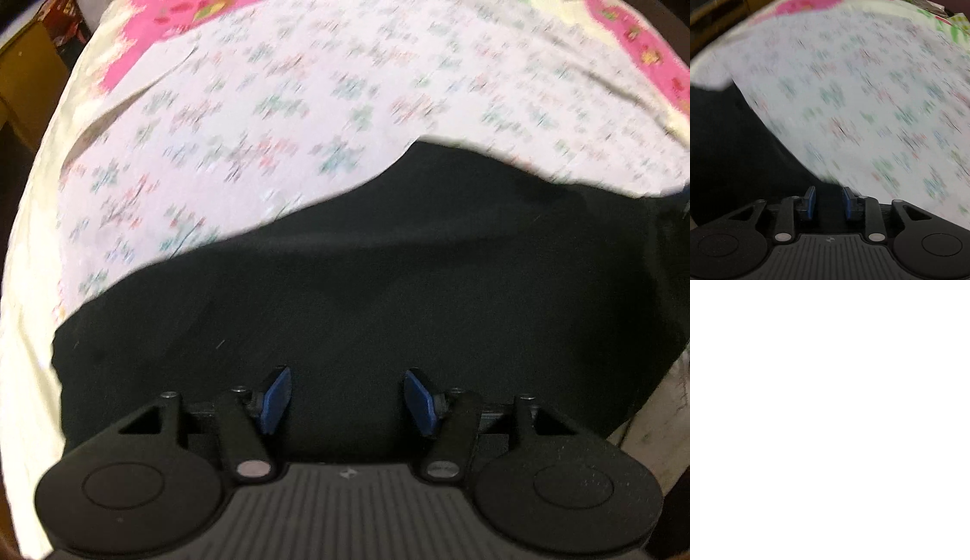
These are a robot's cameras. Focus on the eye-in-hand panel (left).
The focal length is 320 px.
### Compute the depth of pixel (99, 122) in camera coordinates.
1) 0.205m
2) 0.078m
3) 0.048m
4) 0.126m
1

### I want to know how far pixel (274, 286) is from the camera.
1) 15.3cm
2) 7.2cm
1

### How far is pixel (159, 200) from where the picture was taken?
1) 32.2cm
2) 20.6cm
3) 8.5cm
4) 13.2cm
2

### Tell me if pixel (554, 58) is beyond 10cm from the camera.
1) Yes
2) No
1

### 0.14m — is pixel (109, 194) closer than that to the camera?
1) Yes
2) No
2

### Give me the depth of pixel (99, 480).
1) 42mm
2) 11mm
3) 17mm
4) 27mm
1

